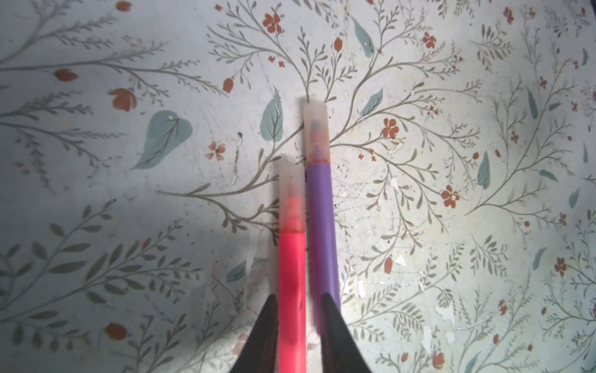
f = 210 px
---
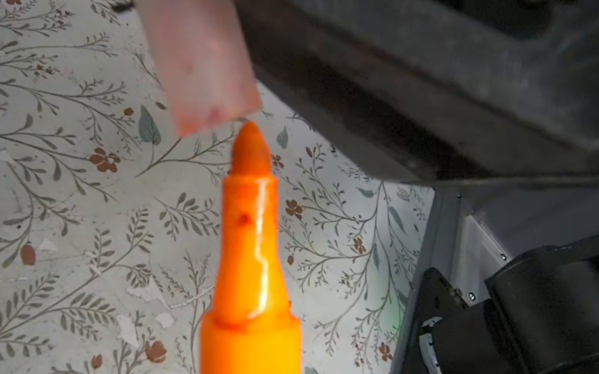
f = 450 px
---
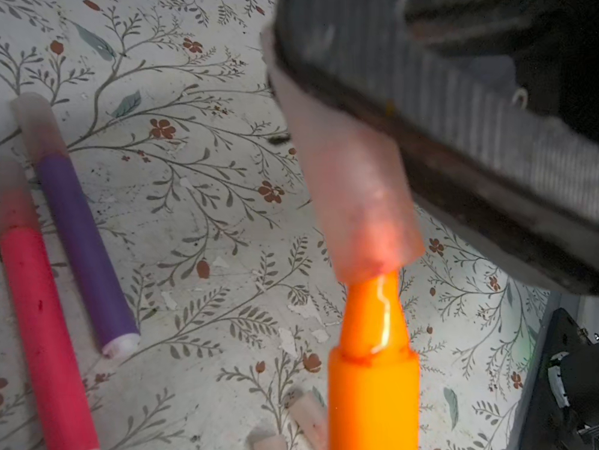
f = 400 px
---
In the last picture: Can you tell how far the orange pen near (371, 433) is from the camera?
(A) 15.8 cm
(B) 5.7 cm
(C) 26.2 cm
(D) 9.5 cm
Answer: (B)
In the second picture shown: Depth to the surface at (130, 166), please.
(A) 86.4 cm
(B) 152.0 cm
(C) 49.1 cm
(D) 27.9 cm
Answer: (D)
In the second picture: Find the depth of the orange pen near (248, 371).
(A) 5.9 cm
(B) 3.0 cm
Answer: (A)
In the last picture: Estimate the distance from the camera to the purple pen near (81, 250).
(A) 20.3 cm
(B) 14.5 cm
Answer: (A)
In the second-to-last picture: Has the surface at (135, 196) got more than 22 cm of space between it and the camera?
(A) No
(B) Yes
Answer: (B)
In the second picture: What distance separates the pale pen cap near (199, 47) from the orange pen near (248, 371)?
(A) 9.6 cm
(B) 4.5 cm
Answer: (B)
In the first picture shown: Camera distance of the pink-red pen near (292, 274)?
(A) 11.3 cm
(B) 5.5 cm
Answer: (A)
